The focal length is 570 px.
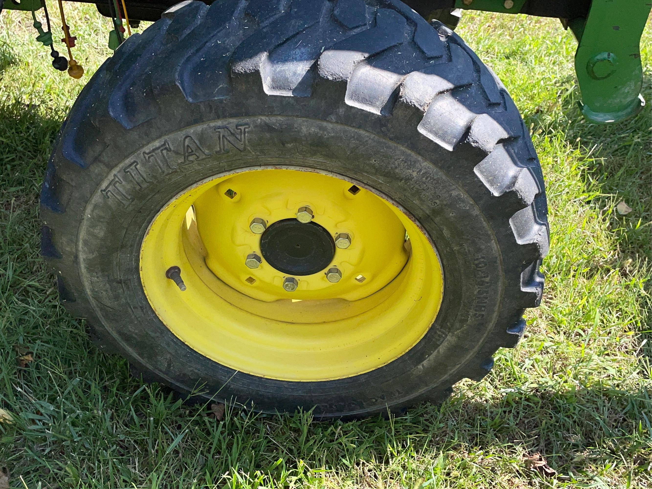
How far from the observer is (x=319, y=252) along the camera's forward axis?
6.38 ft

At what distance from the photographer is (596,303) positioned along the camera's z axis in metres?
2.64

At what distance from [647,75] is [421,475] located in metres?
3.31

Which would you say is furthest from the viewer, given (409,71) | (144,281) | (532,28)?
(532,28)

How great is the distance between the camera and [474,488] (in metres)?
2.01

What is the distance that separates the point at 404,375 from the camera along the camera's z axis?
194 cm

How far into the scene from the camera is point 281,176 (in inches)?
71.3

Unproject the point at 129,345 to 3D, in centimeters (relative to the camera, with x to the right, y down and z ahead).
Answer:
(-66, 34, 192)

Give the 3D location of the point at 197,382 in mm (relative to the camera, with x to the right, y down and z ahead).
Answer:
(-454, 488, 2012)

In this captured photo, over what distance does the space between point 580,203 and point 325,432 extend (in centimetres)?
198

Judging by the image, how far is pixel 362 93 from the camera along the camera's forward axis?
55.3 inches

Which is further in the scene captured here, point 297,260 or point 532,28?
point 532,28

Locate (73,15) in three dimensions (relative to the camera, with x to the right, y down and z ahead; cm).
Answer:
(-181, -164, 409)

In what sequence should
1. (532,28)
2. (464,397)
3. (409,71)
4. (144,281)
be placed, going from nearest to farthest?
1. (409,71)
2. (144,281)
3. (464,397)
4. (532,28)

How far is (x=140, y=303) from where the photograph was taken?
1.84 metres

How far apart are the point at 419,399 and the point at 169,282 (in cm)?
97

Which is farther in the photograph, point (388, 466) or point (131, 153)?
point (388, 466)

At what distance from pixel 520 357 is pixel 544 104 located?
189cm

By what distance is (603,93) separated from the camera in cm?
215

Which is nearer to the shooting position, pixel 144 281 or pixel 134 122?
pixel 134 122

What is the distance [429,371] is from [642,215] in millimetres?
1920

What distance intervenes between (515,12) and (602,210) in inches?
51.9

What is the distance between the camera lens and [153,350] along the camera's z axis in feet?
6.36
